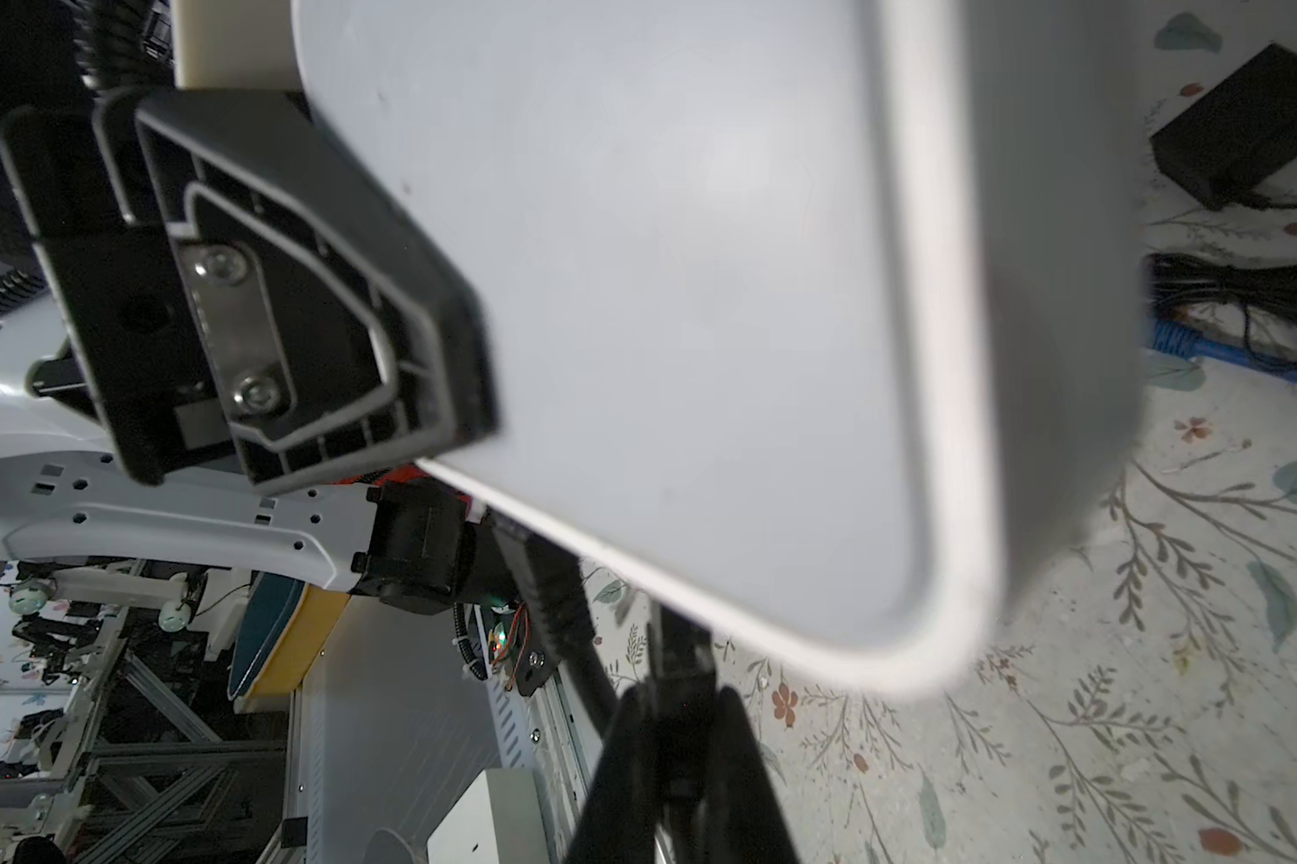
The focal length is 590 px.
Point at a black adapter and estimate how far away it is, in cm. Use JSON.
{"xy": [1274, 109], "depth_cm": 22.8}
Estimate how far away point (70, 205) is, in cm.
9.8
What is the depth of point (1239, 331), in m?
0.23
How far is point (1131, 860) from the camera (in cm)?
20.9
